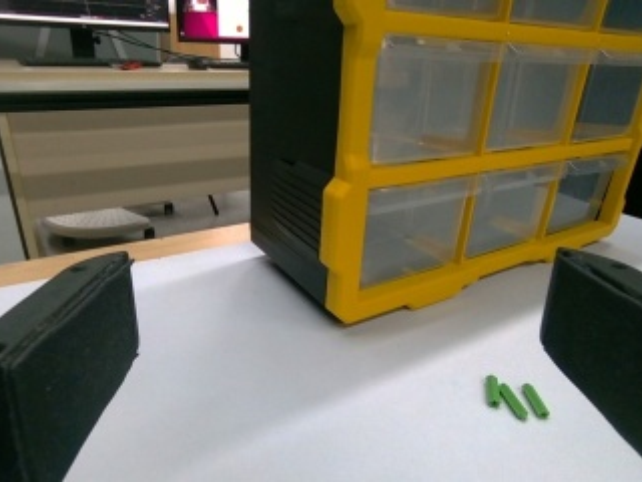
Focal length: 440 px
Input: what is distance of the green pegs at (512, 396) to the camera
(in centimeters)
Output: Its depth is about 27.2 centimeters.
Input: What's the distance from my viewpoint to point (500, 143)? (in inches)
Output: Looks like 14.5 inches.
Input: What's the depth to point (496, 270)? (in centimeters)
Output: 41.6 centimeters from the camera.
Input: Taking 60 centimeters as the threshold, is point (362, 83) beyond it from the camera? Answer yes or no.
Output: No.
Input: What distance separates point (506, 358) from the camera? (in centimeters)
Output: The depth is 31.0 centimeters.
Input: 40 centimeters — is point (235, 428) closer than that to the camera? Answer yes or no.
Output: Yes.
